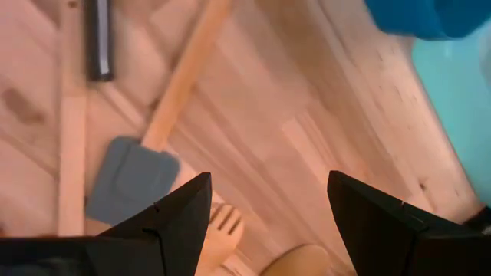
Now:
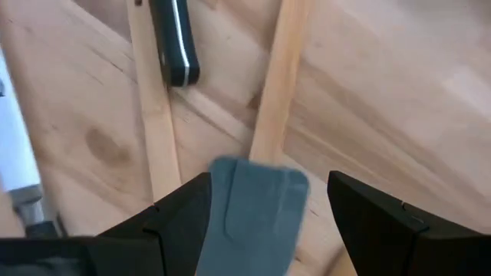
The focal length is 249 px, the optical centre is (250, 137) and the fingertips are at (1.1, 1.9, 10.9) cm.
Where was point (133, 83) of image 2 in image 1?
[56, 63]
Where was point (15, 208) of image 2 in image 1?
out of view
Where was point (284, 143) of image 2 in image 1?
[169, 137]
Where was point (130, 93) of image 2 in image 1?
[53, 71]
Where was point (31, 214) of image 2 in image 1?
out of view
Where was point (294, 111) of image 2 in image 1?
[181, 118]
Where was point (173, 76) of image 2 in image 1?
[92, 74]
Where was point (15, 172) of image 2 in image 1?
out of view
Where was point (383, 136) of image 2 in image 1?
[237, 148]
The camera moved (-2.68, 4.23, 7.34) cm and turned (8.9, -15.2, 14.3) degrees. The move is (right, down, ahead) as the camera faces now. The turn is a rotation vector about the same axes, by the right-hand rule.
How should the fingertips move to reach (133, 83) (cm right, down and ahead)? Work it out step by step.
Same point in image 1: (56, 63)
Lens distortion: small
Corrected for the turn = (56, 63) rotated by (-8.9, 15.2, -14.3) degrees = (142, 145)
Parallax in y = 145 - 83 = 62 px
Pixels from centre = 145 - 137 = 8 px
Depth = (focal length × move down - pixels from centre × move ahead) / parallax = (249 × 4.23 - 8 × 7.34) / 62 = (1053.27 - 58.72) / 62 = 994.55 / 62 = 16.0 cm
Right of the camera = (x - centre x) × depth / focal length = (133 - 250) × 16.0 / 249 = -7.5 cm
Down from the camera = (y - centre y) × depth / focal length = (83 - 137) × 16.0 / 249 = -3.5 cm
From the fingertips = (right, down, depth) - fingertips = (-7.5, -3.5, 16.0) - (1.1, 1.9, 10.9) = (-8.6, -5.4, 5.1) cm
If I closed now, would that point be between the fingertips? no
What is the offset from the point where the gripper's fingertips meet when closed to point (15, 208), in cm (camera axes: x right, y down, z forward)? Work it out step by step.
Same point in image 1: out of view, so can't triangulate
Depth by eye ≈ 15.4 cm
Right of the camera ≈ -14.7 cm
Down from the camera ≈ 4.4 cm
From the fingertips = (right, down, depth) - fingertips = (-14.7, 4.4, 15.4) - (1.1, 1.9, 10.9) = (-15.8, 2.5, 4.5) cm
If I closed now, would that point be between the fingertips? no
